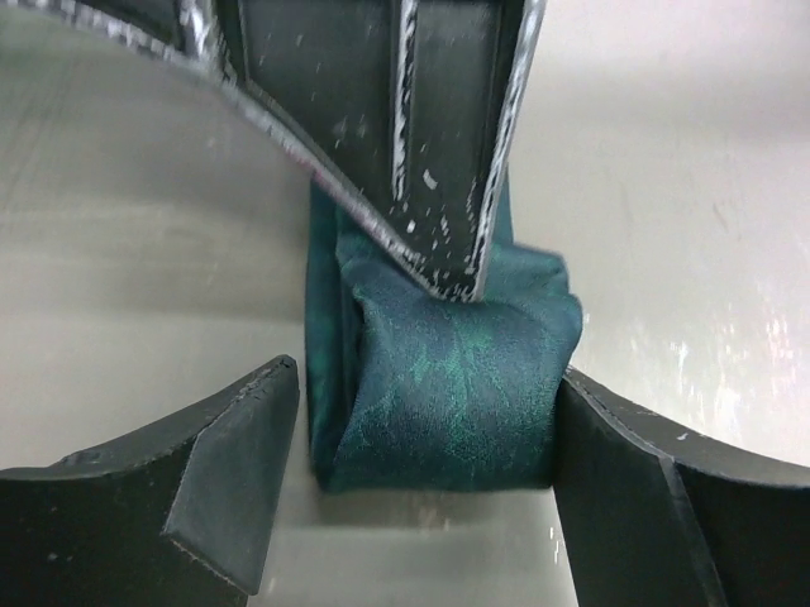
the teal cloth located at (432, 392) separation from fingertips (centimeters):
4
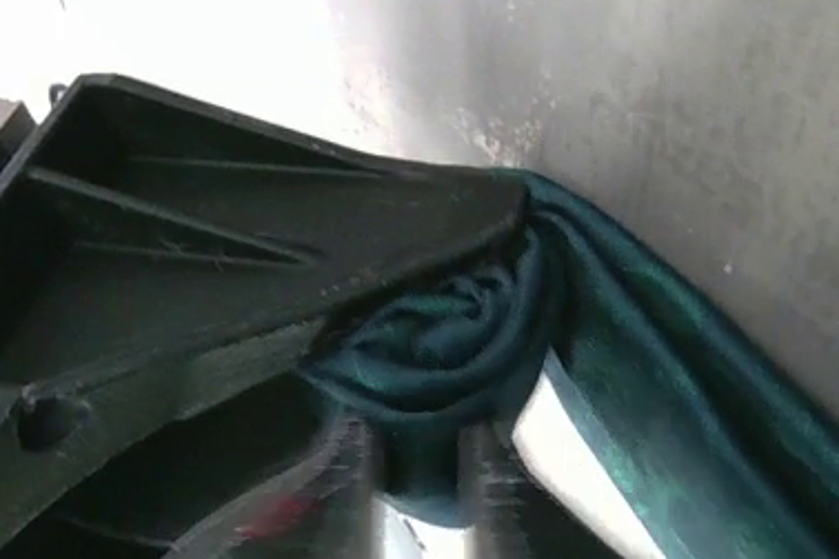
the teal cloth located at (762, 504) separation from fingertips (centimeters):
6
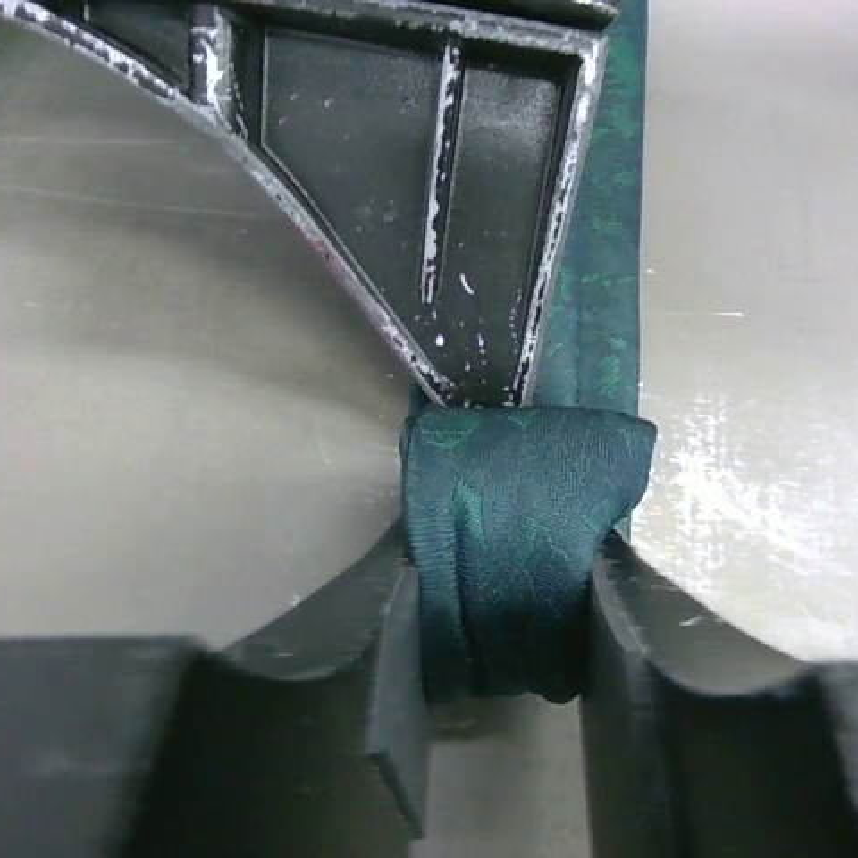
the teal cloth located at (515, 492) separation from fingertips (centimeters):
4
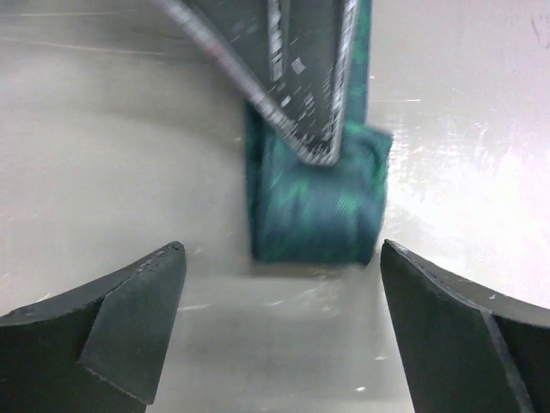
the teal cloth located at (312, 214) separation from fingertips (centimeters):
4
